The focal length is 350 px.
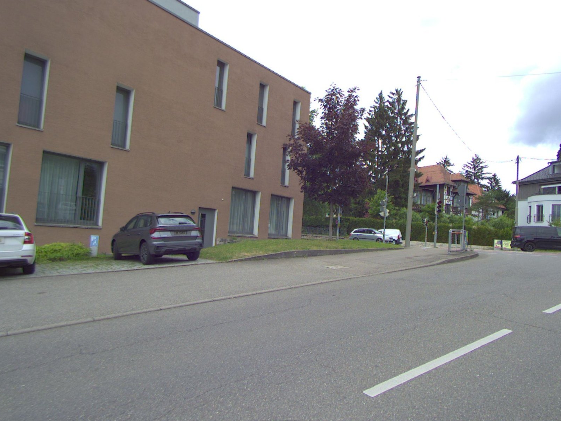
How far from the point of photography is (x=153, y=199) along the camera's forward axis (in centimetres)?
1601

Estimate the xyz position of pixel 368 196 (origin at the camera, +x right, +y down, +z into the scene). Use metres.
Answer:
(13.36, -2.08, 52.03)

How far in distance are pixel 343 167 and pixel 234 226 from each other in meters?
7.34

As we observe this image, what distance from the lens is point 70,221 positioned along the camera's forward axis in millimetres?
13748

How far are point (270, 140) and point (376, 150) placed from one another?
3768 centimetres

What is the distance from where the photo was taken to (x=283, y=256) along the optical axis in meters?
11.9

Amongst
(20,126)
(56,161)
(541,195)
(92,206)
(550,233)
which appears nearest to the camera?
(20,126)

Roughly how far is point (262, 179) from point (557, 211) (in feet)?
150

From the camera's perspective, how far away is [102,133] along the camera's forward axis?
14336 millimetres

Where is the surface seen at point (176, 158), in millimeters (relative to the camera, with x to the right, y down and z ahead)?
(-4979, -2409, 16785)

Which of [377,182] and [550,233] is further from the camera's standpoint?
[377,182]

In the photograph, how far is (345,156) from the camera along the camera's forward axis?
17510 mm

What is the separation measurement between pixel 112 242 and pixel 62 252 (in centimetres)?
176

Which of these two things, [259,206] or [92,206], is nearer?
[92,206]

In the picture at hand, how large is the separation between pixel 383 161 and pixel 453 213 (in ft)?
43.9

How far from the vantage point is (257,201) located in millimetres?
20859

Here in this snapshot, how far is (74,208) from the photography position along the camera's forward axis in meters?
13.9

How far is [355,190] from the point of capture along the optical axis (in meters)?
18.0

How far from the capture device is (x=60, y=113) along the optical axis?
13.2 metres

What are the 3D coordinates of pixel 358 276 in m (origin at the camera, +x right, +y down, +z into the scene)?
(2.04, 1.66, 9.02)

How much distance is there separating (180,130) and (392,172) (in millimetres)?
41733

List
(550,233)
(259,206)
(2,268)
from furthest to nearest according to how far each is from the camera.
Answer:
(550,233) → (259,206) → (2,268)

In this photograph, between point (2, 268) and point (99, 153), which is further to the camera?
point (99, 153)
